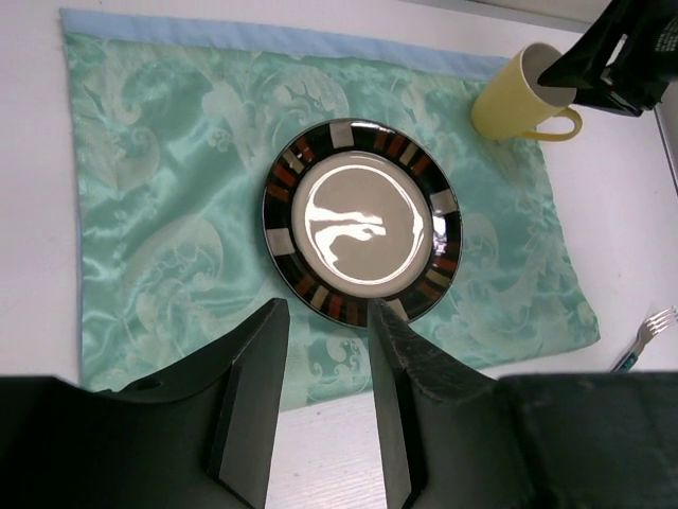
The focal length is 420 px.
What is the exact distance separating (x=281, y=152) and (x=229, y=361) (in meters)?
0.343

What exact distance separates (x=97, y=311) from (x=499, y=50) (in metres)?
0.588

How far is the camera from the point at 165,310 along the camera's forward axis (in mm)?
356

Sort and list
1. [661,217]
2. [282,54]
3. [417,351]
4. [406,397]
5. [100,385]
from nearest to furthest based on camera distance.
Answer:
[406,397] < [417,351] < [100,385] < [282,54] < [661,217]

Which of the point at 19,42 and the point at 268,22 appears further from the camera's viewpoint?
the point at 268,22

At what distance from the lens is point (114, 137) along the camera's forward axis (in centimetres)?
37.0

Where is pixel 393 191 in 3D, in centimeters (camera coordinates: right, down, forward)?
(5.6, -7.6, 45.4)

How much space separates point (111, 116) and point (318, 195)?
0.664 feet

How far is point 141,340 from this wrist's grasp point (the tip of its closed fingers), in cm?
26.0

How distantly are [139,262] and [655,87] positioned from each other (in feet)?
1.643

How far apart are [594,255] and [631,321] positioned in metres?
0.106

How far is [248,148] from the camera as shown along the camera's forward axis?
0.411m

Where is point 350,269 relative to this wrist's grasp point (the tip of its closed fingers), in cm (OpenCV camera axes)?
(1.4, -0.7, 26.9)

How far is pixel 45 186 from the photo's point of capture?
0.346m

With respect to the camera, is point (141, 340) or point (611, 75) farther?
point (611, 75)

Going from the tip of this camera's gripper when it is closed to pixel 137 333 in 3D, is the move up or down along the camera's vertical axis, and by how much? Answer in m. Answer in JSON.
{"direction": "down", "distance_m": 0.045}

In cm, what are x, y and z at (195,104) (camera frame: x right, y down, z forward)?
(-14.3, -15.2, 40.2)

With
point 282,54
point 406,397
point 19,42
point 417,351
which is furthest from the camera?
point 282,54

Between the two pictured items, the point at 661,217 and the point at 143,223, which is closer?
the point at 143,223

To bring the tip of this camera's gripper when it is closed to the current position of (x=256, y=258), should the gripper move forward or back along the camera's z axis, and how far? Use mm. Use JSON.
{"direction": "forward", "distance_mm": 244}

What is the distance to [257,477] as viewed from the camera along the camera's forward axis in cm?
10.0

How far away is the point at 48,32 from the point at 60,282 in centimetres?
23.0

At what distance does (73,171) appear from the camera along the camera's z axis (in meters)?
0.355

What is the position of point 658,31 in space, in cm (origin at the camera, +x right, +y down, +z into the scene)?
(27.6, -20.0, 35.9)

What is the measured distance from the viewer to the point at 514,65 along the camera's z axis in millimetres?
446

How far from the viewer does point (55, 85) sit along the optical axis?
0.364 metres

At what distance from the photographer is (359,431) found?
0.402m
